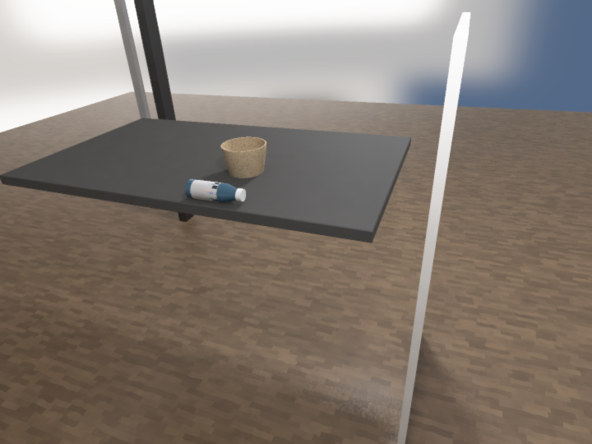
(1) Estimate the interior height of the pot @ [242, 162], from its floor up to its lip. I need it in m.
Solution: ~0.072 metres
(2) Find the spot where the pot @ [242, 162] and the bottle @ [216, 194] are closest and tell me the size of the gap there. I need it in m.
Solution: ~0.110 metres
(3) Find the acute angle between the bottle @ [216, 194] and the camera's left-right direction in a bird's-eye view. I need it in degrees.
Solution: ~20°
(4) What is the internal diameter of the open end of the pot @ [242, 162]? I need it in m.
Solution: ~0.119 metres
